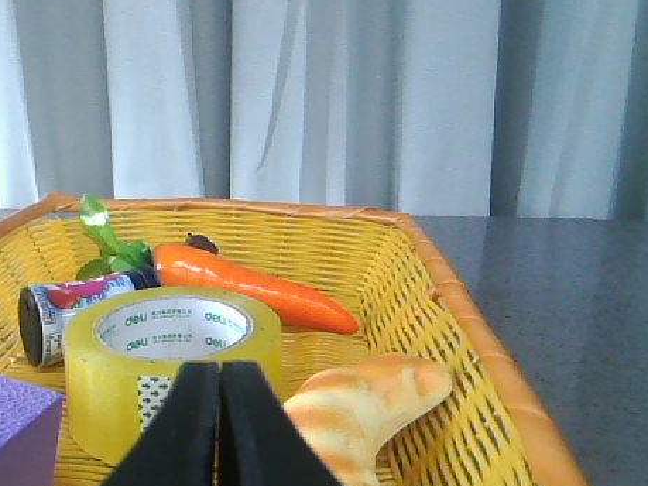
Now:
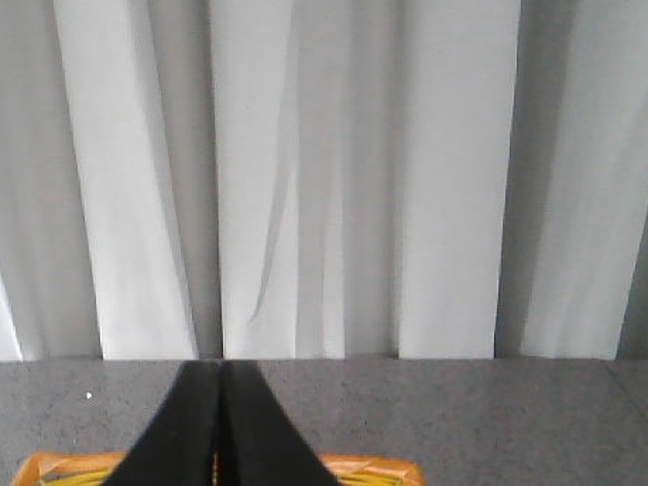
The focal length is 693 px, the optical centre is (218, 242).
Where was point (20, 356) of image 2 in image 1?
[37, 203]
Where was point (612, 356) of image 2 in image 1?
[604, 217]
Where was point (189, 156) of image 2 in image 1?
[208, 0]
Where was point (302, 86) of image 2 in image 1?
out of view
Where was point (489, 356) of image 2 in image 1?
[484, 213]
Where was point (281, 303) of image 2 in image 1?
[287, 148]
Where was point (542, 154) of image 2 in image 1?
[533, 2]
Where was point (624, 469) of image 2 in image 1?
[612, 268]
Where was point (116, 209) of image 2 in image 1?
[137, 48]
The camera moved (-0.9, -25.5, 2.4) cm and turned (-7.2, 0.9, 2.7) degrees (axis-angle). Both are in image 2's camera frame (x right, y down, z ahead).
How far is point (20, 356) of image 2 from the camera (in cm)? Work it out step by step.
Same point in image 1: (37, 203)
Lens distortion: small
Without the rotation = (37, 203) rotated by (7.2, -0.9, -2.7) degrees = (19, 123)
Shift in y = 123 - 356 = -233 px
Pixels from centre = 123 - 242 = -119 px
Depth = (focal length * move down - pixels from centre * move ahead) / shift = (693 * (-25.5) - (-119) * 2.4) / (-233) = (-17671.5 - (-285.6)) / (-233) = -17385.9 / (-233) = 74.6 cm
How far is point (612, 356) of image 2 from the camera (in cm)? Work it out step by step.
Same point in image 1: (604, 217)
Lens distortion: small
Without the rotation = (604, 217) rotated by (7.2, -0.9, -2.7) degrees = (592, 111)
Shift in y = 111 - 356 = -245 px
Pixels from centre = 111 - 242 = -131 px
Depth = (focal length * move down - pixels from centre * move ahead) / shift = (693 * (-25.5) - (-131) * 2.4) / (-245) = (-17671.5 - (-314.4)) / (-245) = -17357.1 / (-245) = 70.8 cm
